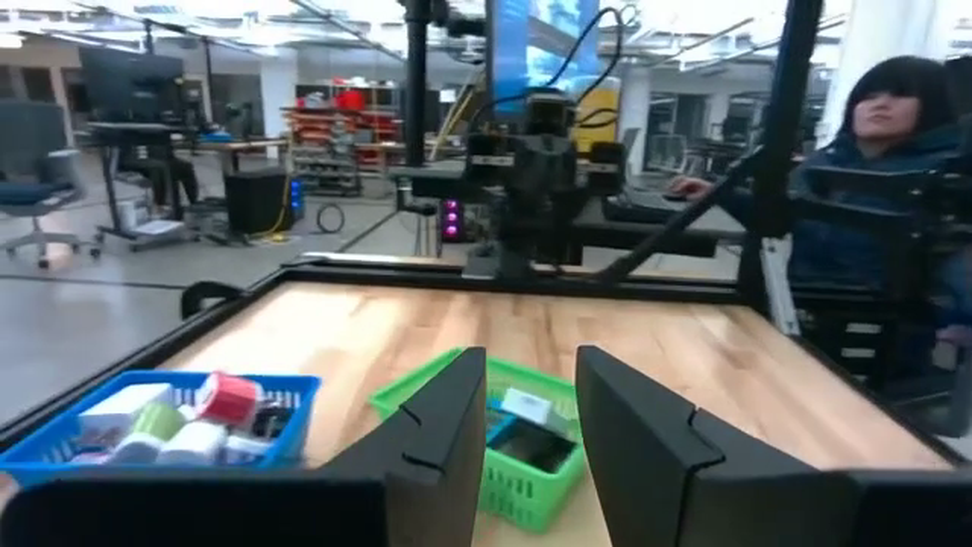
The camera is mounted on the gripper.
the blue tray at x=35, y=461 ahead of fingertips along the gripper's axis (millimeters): 140
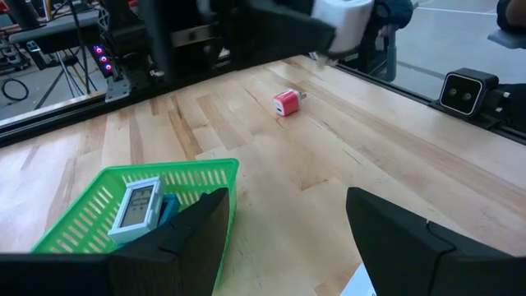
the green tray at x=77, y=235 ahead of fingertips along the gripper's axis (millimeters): 98
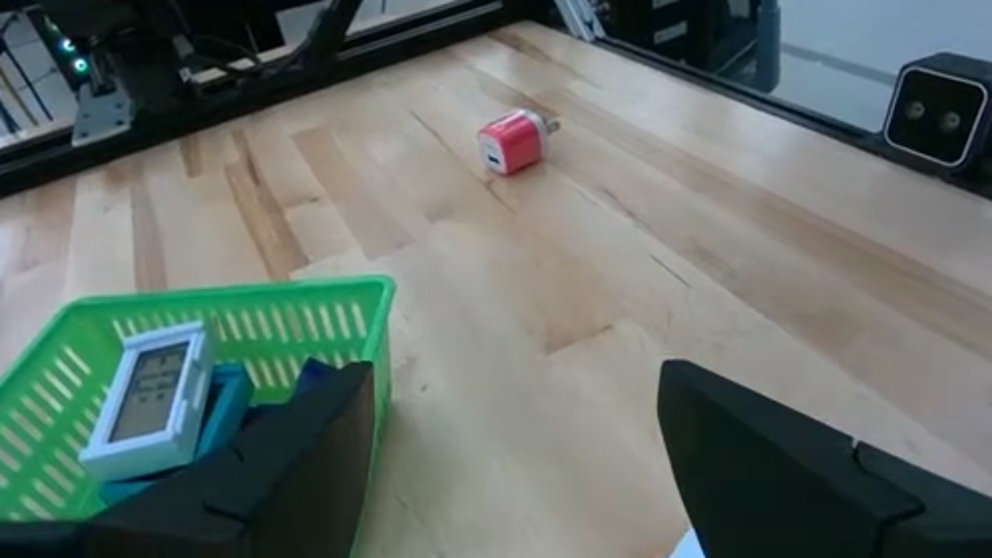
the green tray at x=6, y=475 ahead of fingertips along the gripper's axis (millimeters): 98
